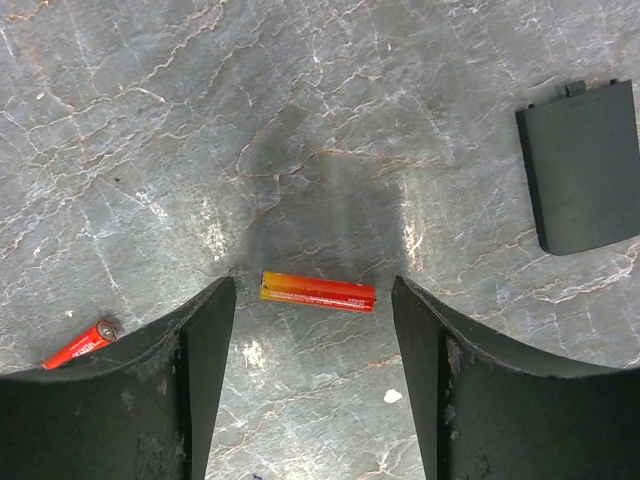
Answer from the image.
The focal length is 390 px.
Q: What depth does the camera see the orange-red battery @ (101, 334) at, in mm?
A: 148 mm
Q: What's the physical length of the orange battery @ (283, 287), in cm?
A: 4.3 cm
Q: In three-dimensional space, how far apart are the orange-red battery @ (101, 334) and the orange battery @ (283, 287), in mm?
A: 72 mm
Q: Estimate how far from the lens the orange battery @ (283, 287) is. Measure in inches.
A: 5.8 in
